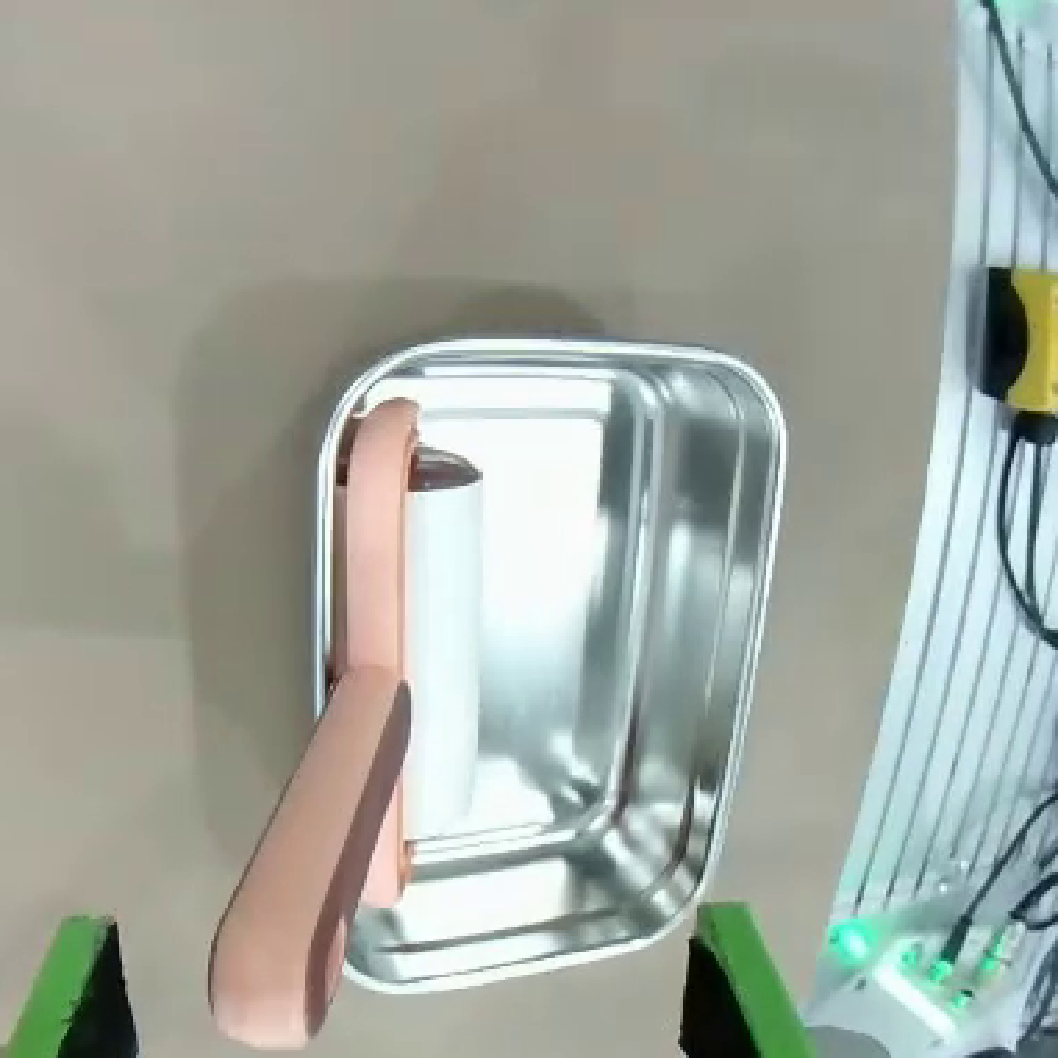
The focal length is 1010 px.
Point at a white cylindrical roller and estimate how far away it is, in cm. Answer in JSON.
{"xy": [445, 487], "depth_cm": 24.4}
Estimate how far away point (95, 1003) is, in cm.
12.0
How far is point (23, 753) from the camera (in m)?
0.283
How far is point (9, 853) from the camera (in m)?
0.294
